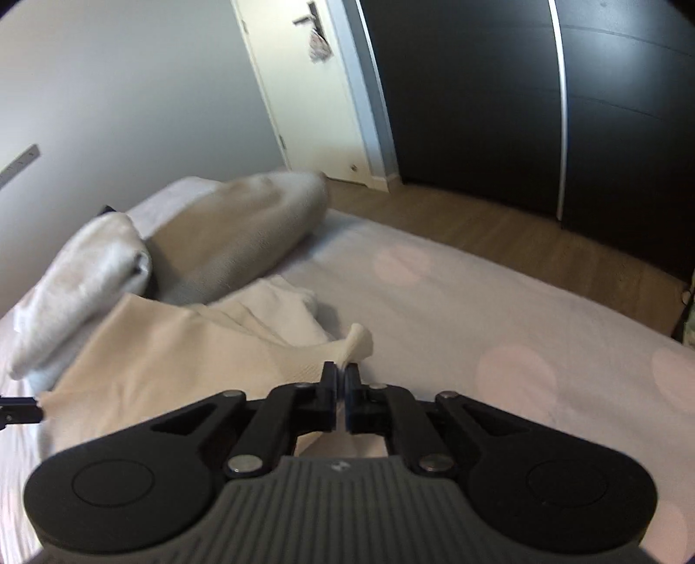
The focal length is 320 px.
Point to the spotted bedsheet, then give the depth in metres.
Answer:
(500, 313), 0.290 metres

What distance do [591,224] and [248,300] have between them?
119.1 cm

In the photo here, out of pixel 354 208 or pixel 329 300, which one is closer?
pixel 329 300

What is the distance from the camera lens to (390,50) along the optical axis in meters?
1.117

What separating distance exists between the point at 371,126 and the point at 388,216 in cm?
47.6

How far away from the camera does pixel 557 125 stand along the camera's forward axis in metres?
0.808

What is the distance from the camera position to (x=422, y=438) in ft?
0.215

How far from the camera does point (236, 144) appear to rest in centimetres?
195.8

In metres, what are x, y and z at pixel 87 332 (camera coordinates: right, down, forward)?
(-0.292, 0.046, 0.286)

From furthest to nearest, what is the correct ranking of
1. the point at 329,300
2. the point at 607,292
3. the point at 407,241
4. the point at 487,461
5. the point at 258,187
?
the point at 607,292 > the point at 258,187 > the point at 407,241 > the point at 329,300 > the point at 487,461

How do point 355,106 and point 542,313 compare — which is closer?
point 542,313

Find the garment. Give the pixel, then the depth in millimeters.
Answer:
(174,347), 216 millimeters

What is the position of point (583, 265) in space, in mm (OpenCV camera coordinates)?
(825, -92, 880)

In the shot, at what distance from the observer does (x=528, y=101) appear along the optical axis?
32.97 inches

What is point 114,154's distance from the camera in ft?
4.742

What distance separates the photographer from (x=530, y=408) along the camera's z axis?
0.209m

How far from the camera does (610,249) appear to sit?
0.886m

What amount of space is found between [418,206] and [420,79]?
589 mm

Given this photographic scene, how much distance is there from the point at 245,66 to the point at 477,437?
239.2cm
